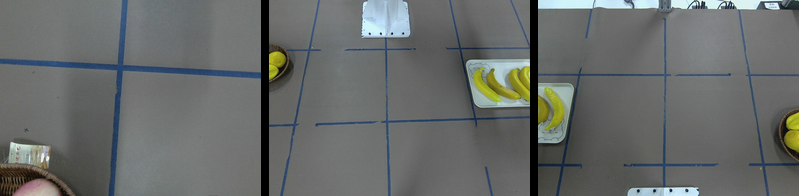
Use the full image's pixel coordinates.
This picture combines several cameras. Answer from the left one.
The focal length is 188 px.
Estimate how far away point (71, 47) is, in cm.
33.9
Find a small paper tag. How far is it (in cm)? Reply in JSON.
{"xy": [29, 154], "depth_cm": 33.8}
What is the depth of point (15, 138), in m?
0.35
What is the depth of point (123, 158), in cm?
33.4
